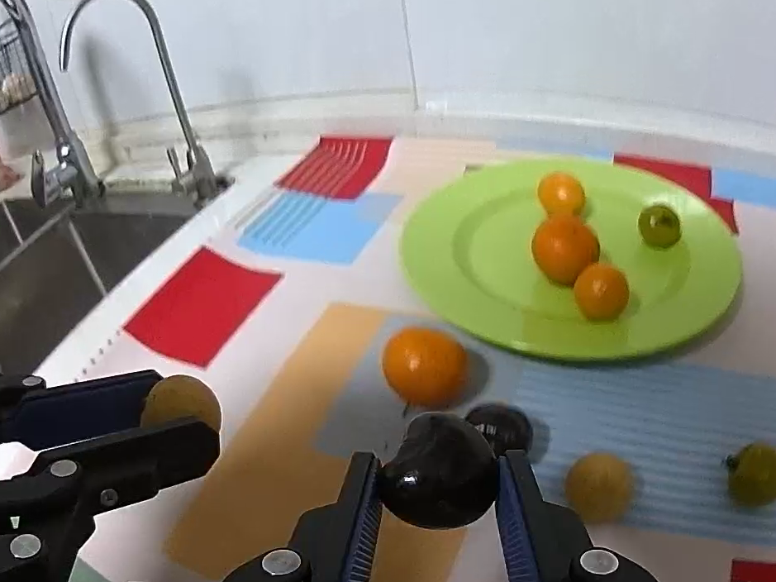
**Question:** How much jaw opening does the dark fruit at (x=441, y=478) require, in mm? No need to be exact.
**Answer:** 25 millimeters

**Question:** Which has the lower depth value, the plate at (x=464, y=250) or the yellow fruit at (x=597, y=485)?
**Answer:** The yellow fruit

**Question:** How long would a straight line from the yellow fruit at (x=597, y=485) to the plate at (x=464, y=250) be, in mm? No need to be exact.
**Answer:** 189 millimeters

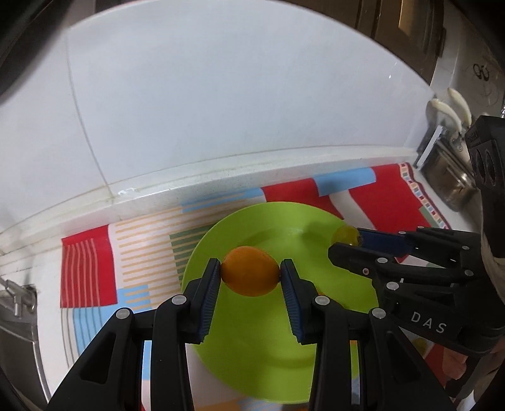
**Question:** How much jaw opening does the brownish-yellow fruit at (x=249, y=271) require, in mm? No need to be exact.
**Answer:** 35 millimeters

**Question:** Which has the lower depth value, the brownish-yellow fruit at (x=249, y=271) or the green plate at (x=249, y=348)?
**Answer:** The brownish-yellow fruit

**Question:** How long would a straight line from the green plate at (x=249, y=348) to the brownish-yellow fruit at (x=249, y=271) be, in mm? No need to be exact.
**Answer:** 93 millimeters

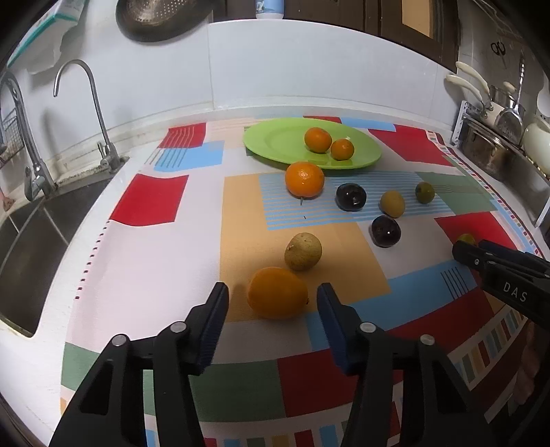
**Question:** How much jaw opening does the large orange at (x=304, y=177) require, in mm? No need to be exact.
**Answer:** 39 millimeters

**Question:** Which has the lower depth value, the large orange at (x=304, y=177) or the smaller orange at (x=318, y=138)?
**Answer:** The large orange

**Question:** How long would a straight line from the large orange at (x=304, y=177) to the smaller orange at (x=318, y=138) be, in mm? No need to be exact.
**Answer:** 113 millimeters

